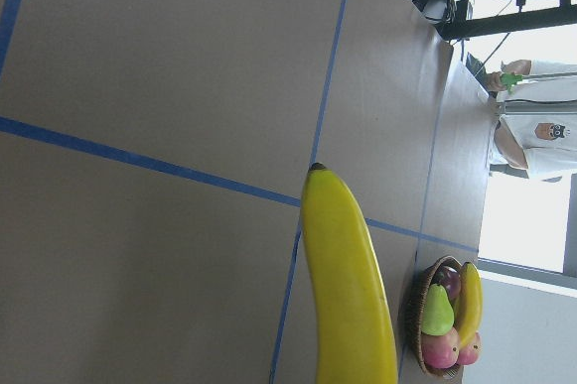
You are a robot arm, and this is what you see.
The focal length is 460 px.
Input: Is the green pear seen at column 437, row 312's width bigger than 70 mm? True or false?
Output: False
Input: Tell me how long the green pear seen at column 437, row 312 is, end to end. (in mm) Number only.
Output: 88
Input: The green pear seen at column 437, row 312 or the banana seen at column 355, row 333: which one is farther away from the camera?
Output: green pear
